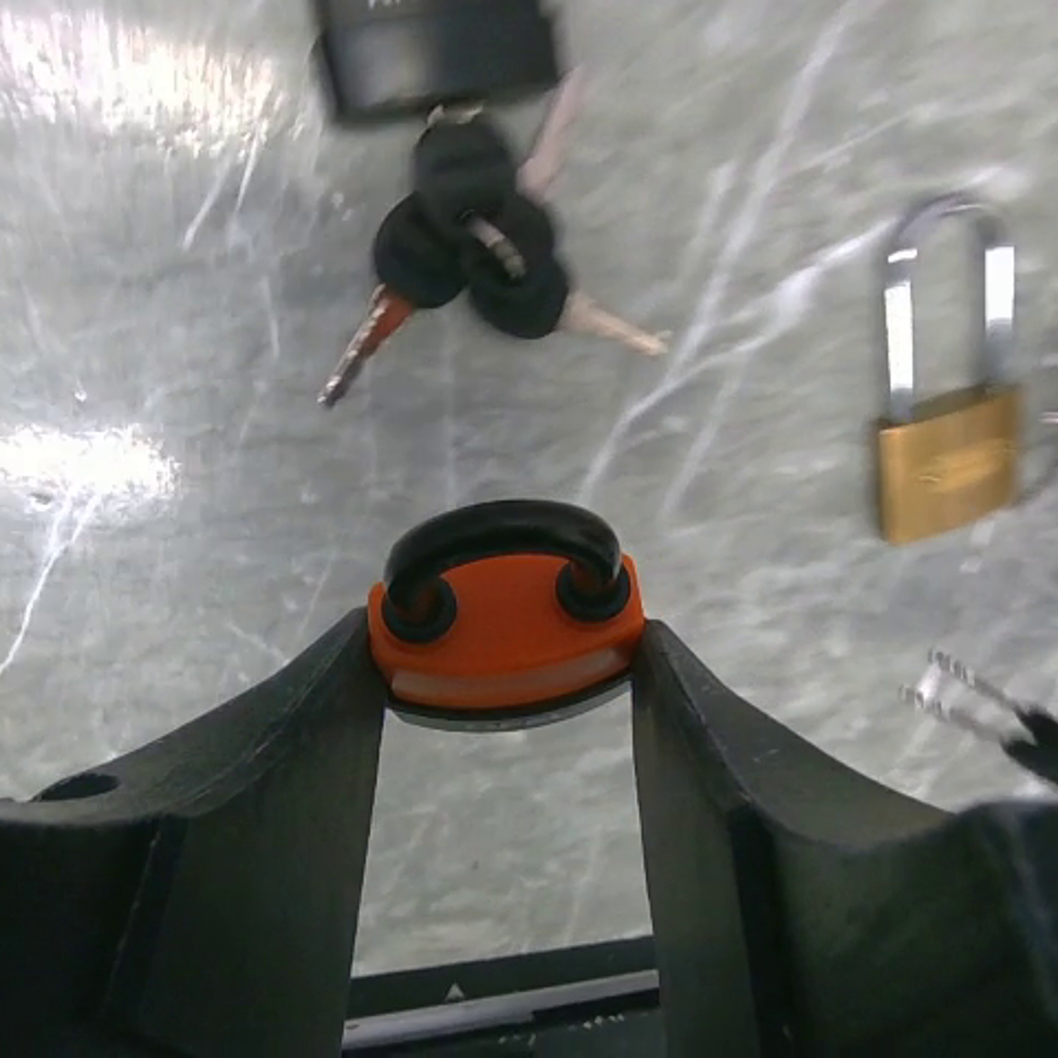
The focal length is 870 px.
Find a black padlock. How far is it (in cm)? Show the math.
Position in the image: (393, 56)
Edge pixels: (316, 61), (558, 61)
Size in the image = 558 - 316 = 242 px
True size ~ 5.5 cm
Distance from the camera = focal length * true size / size in the image = 870 * 5.5 / 242 = 19.8 cm
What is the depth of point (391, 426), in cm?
24.6
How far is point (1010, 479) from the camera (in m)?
0.312
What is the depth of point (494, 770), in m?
0.302
